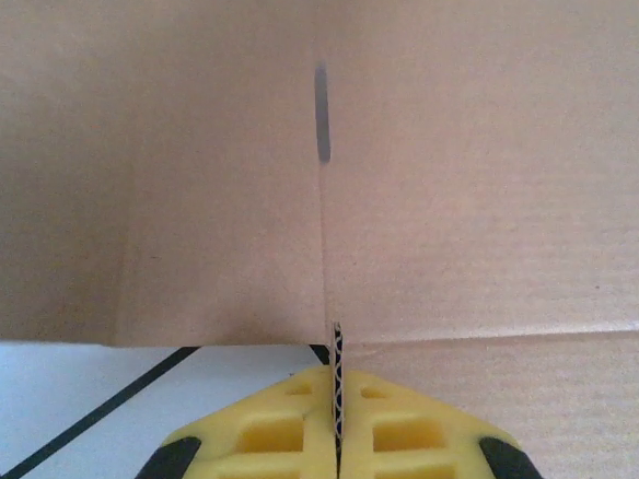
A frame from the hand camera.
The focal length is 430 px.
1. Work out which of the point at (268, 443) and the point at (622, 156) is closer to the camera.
point at (268, 443)
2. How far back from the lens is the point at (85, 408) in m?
0.136
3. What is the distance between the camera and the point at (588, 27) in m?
0.179
